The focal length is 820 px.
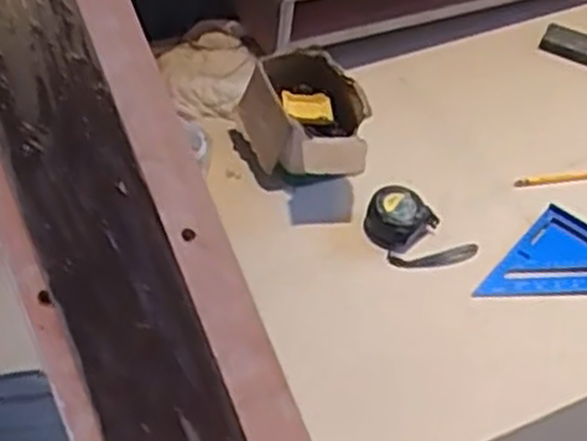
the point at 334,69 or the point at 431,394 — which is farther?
the point at 334,69

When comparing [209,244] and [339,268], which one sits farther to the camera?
[339,268]

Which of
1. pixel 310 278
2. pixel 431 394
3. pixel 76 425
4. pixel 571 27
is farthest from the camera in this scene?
pixel 571 27

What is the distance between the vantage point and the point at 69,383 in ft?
1.244

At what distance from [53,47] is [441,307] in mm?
639

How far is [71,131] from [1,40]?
56 mm

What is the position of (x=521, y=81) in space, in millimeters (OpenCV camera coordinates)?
(327, -199, 1176)

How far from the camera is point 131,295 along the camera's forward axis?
39.5 cm

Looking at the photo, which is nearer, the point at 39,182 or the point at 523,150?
the point at 39,182

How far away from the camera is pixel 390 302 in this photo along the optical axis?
0.957 metres

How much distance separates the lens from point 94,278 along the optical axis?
1.285 ft

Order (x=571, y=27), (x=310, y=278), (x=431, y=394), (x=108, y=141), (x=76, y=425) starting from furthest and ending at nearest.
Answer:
1. (x=571, y=27)
2. (x=310, y=278)
3. (x=431, y=394)
4. (x=108, y=141)
5. (x=76, y=425)

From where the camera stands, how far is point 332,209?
103.4 centimetres

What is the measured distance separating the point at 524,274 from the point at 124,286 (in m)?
0.685

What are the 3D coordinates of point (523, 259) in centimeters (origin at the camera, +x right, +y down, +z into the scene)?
(27.5, 4.7, 98.5)

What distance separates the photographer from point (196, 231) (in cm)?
41.5

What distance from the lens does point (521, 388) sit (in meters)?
0.879

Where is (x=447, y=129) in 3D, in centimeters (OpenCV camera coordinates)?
(21.0, -12.4, 111.8)

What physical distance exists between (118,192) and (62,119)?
46 millimetres

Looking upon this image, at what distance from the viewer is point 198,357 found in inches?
15.62

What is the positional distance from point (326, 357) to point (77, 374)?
54.0cm

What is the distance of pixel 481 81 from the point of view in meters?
1.184

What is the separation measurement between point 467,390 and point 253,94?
0.454 m
